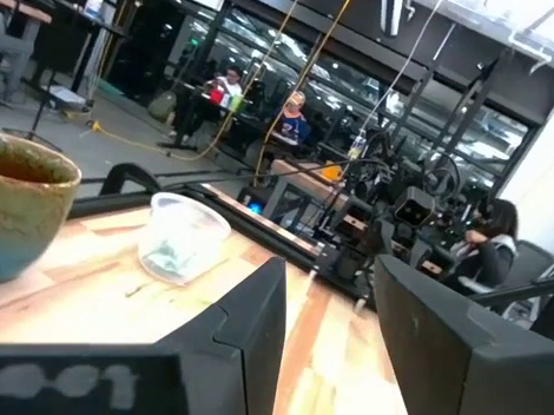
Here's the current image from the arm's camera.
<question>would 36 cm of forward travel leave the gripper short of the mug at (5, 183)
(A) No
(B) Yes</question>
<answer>A</answer>
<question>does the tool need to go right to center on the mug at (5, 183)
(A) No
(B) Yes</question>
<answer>A</answer>
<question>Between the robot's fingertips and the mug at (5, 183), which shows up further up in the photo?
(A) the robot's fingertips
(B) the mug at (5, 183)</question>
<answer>B</answer>
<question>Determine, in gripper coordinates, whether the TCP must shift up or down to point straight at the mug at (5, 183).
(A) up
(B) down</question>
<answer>B</answer>
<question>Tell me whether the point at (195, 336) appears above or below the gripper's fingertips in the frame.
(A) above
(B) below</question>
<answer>B</answer>
